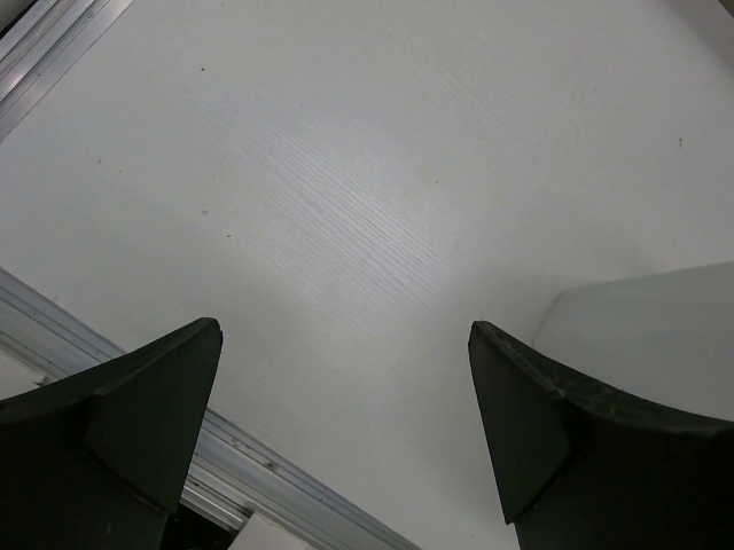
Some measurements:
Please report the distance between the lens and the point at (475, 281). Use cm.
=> 44.7 cm
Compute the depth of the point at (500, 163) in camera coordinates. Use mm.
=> 454 mm
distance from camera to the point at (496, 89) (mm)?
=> 453 mm
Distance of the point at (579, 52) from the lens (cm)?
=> 47.6 cm
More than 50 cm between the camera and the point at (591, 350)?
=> no
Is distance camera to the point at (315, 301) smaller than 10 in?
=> no
